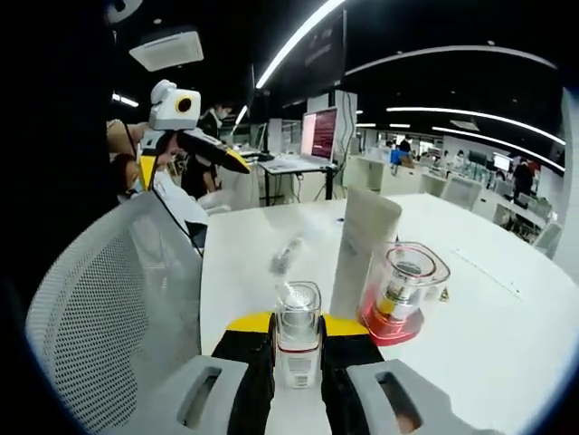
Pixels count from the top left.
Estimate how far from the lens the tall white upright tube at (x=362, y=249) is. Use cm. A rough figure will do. ~12 centimeters
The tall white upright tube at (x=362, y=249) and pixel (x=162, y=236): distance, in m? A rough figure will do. ~0.32 meters
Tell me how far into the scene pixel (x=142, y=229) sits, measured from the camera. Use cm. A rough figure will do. ~23 centimeters
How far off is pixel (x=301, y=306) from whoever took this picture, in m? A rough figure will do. ~0.10 meters
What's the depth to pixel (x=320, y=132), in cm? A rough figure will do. ~77 centimeters
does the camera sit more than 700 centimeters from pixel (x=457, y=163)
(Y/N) N
